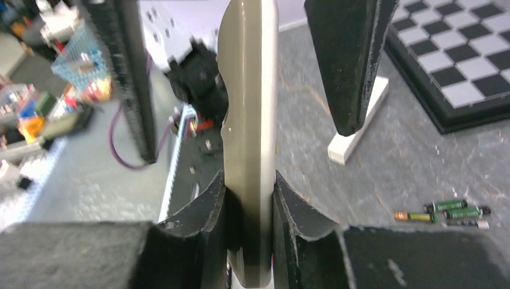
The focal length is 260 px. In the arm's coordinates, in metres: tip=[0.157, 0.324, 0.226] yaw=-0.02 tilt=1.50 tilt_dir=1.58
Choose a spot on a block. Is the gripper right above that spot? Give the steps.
Block: pixel (342, 144)
Where the gripper would land: (305, 256)
Error right in the picture ≈ 0.069 m
Error up in the picture ≈ 0.137 m
Picture right, in the arm's axes = (cos(yaw), sin(yaw)) = (cos(-0.02), sin(-0.02)) = (1.000, -0.020)
Picture up, in the arm's axes = (-sin(yaw), cos(yaw)) = (0.020, 1.000)
Move = error right · picture right + error up · picture up = 0.069 · (1.000, -0.020) + 0.137 · (0.020, 1.000) = (0.072, 0.136) m
Target = tip + move = (0.157, 0.324) + (0.072, 0.136) = (0.229, 0.460) m
Distance to move = √(0.072² + 0.136²) = 0.154 m
Lined up (within 0.02 m)? 0.154 ≥ 0.02, so no
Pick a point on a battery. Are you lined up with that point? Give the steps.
Battery: pixel (454, 204)
Where the gripper would land: (305, 256)
Error right in the picture ≈ 0.177 m
Error up in the picture ≈ 0.044 m
Picture right, in the arm's axes = (cos(yaw), sin(yaw)) = (cos(-0.02), sin(-0.02)) = (1.000, -0.020)
Picture up, in the arm's axes = (-sin(yaw), cos(yaw)) = (0.020, 1.000)
Move = error right · picture right + error up · picture up = 0.177 · (1.000, -0.020) + 0.044 · (0.020, 1.000) = (0.178, 0.040) m
Target = tip + move = (0.157, 0.324) + (0.178, 0.040) = (0.335, 0.364) m
Distance to move = √(0.178² + 0.040²) = 0.182 m
Lined up (within 0.02 m)? 0.182 ≥ 0.02, so no
